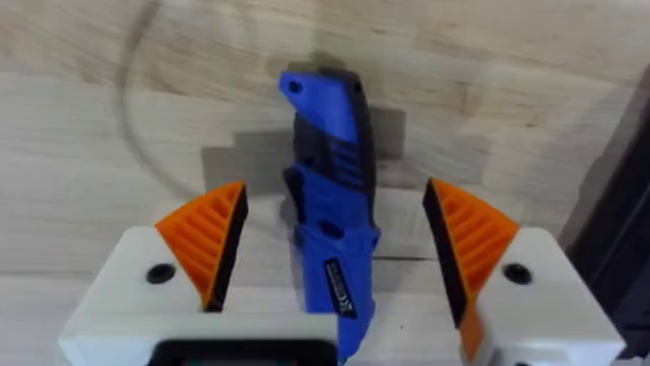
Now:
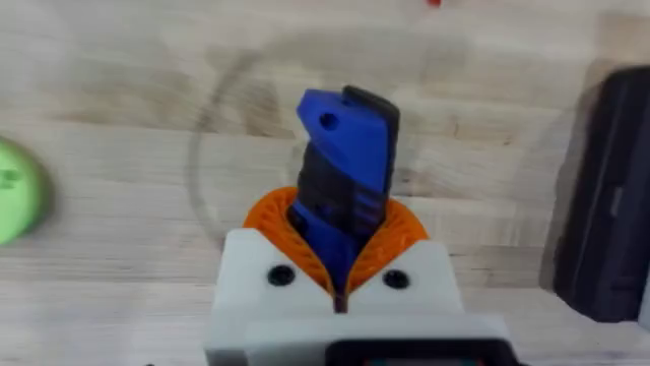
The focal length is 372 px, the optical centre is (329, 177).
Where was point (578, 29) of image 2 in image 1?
out of view
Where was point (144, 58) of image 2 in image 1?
out of view
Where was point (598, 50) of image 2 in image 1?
out of view
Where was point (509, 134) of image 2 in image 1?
[536, 113]
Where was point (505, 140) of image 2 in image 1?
[528, 121]
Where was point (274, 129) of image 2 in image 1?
[192, 83]
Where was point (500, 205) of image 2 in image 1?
[504, 204]
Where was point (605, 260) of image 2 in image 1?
[627, 290]
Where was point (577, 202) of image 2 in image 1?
[605, 208]
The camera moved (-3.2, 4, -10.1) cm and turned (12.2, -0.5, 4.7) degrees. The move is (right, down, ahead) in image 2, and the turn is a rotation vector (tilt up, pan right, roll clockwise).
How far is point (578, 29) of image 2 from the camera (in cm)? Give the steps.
In image 1: out of view, so can't triangulate
Estimated depth ≈ 34.4 cm
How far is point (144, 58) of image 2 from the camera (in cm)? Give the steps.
In image 1: out of view, so can't triangulate
Estimated depth ≈ 29.0 cm
